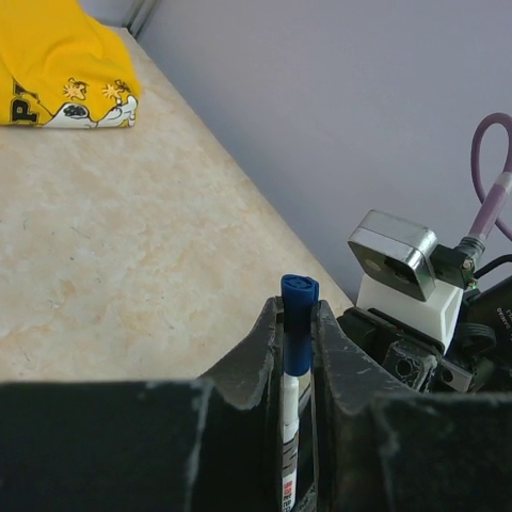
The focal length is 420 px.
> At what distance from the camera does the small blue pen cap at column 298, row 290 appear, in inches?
6in
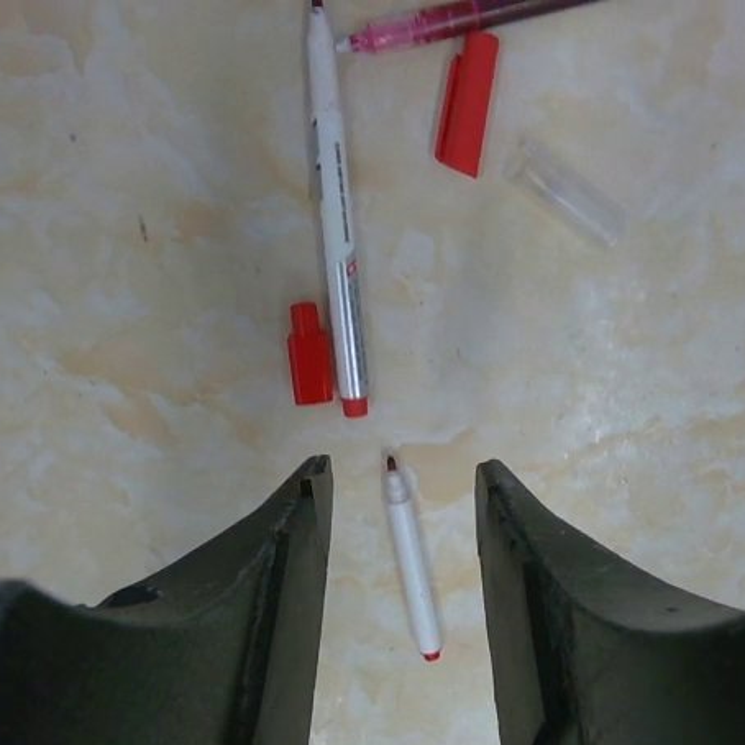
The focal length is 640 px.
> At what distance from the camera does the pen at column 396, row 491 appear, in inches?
9in
